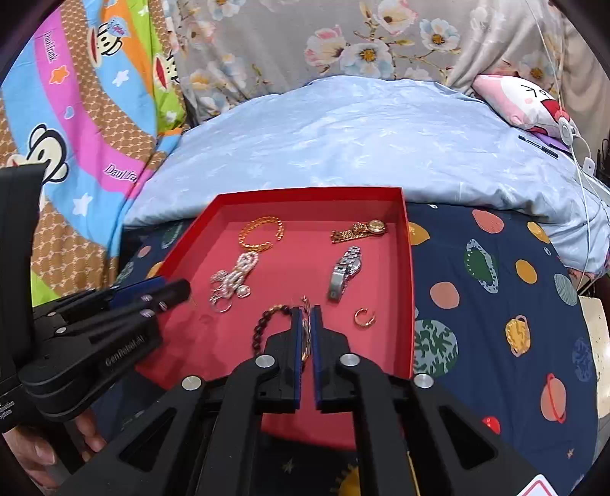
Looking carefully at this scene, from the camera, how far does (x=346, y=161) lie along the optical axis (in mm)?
328

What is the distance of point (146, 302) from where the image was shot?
0.108 metres

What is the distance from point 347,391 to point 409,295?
4.01 inches

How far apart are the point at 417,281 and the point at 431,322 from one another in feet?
0.148

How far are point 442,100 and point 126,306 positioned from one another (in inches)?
38.15

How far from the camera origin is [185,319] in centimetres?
22.5

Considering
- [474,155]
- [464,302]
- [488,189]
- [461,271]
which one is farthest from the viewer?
[474,155]

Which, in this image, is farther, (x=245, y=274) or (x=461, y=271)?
(x=245, y=274)

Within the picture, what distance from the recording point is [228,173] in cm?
37.8

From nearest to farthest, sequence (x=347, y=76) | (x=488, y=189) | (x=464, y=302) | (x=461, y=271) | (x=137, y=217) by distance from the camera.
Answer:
(x=464, y=302) < (x=461, y=271) < (x=488, y=189) < (x=137, y=217) < (x=347, y=76)

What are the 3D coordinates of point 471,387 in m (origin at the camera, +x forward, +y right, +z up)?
(0.127, 0.126, -0.099)

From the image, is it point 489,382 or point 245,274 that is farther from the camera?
point 245,274

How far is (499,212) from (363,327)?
254mm

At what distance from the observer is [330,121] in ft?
1.612

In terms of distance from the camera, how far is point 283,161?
366 mm

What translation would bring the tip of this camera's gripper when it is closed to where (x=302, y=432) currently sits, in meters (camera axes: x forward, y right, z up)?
(0.005, -0.004, -0.088)

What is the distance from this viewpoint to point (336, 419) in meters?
0.139

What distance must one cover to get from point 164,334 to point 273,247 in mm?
161

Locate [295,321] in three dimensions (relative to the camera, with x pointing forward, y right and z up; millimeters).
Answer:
(108, -5, -30)

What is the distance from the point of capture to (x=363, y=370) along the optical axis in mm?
72

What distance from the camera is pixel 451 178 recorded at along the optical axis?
0.260 m

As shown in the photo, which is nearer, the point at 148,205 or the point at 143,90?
the point at 148,205

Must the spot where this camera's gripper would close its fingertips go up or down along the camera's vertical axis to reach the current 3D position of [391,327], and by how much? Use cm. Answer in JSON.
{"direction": "down", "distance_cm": 2.2}

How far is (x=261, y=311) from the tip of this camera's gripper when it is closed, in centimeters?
10.0

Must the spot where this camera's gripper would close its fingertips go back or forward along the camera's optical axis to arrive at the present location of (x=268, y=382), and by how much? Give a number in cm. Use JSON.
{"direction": "back", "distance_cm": 5.8}

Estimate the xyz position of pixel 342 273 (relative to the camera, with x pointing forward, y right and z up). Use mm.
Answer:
(207, 32, -15)

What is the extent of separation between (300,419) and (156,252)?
330 mm
